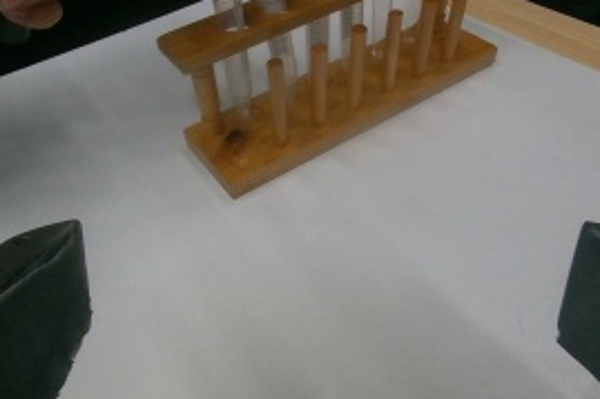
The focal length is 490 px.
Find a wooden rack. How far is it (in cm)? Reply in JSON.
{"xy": [248, 148], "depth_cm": 31.5}
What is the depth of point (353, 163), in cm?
31.9
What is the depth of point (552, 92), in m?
0.351
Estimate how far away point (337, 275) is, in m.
0.263
